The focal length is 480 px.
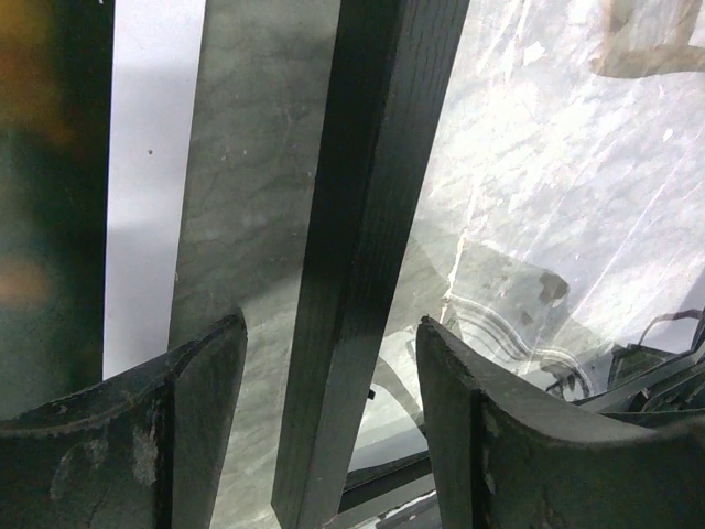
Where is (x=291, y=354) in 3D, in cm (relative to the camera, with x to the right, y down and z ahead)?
(-2.1, 3.1, 16.7)

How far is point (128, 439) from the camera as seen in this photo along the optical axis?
0.071 metres

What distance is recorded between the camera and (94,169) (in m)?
0.104

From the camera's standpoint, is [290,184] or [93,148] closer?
[93,148]

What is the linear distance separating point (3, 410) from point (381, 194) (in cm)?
11.5

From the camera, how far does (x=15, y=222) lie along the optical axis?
0.102 meters

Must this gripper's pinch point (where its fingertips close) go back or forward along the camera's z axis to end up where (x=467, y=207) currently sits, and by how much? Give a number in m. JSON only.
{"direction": "forward", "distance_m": 0.029}

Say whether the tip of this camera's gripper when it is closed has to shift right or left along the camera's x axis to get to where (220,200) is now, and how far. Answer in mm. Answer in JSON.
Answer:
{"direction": "left", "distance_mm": 27}

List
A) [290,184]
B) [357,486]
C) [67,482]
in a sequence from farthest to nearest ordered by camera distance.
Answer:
1. [357,486]
2. [290,184]
3. [67,482]

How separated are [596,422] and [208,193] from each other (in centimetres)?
10.0

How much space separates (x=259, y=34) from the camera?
110 mm

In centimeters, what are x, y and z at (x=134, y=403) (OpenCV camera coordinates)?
(-3.6, 2.3, 7.7)

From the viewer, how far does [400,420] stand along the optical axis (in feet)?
0.770

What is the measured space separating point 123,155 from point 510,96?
0.122 meters

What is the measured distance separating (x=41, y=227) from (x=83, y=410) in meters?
0.052

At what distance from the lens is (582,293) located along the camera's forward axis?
264mm

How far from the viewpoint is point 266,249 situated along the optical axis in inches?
5.60

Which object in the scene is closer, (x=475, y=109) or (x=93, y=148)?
(x=93, y=148)

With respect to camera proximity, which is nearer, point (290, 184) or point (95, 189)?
point (95, 189)

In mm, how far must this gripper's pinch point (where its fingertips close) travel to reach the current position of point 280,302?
18

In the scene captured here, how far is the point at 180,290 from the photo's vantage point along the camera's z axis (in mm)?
134

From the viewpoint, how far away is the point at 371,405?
0.214 metres

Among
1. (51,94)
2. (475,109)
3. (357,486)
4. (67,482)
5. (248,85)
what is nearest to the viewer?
(67,482)

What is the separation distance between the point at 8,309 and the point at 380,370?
13.8 cm

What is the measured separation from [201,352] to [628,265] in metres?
0.257

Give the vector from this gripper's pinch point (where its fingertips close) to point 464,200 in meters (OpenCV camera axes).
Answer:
(0.049, -0.042, 0.026)

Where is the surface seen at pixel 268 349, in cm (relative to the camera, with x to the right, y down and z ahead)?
(-2.9, 2.9, 16.4)
